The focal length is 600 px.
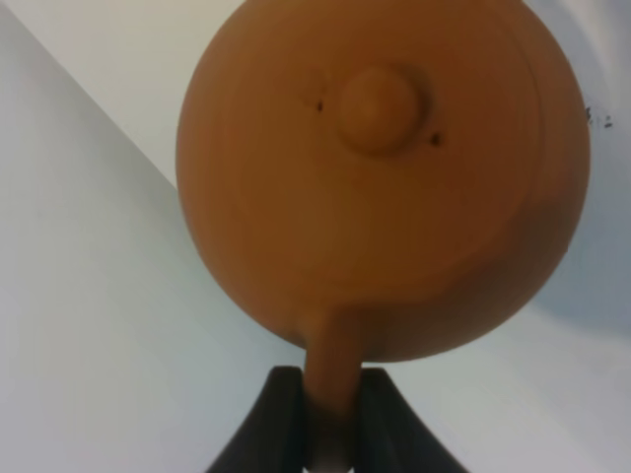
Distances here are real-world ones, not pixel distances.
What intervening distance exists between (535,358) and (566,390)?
0.061 feet

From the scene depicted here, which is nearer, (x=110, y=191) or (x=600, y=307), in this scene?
(x=600, y=307)

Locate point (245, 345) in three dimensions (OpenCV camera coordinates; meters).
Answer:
(-0.053, 0.091, 0.482)

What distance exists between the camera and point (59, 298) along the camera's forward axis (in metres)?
0.46

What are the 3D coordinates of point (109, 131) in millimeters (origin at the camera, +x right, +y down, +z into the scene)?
(-176, -88, 526)

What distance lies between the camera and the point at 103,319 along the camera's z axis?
18.40 inches

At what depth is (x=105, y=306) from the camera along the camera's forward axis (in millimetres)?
471

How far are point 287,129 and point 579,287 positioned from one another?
160mm

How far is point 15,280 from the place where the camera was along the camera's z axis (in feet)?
1.51

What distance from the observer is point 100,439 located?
443 millimetres

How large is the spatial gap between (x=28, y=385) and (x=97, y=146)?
7.99 inches

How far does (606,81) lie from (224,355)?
36.7 cm

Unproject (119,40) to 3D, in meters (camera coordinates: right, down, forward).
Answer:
(-0.154, -0.153, 0.485)

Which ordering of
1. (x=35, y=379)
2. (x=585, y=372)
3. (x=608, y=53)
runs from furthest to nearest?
(x=35, y=379) → (x=585, y=372) → (x=608, y=53)

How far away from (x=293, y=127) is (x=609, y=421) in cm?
22.2

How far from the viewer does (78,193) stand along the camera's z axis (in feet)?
1.63

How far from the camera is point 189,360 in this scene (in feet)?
1.55

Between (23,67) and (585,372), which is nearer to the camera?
(585,372)

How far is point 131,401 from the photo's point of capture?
45.6 cm

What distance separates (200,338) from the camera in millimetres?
478

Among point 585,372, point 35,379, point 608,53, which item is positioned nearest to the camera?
point 608,53

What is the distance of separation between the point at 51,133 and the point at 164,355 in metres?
0.21

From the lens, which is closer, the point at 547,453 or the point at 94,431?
the point at 547,453
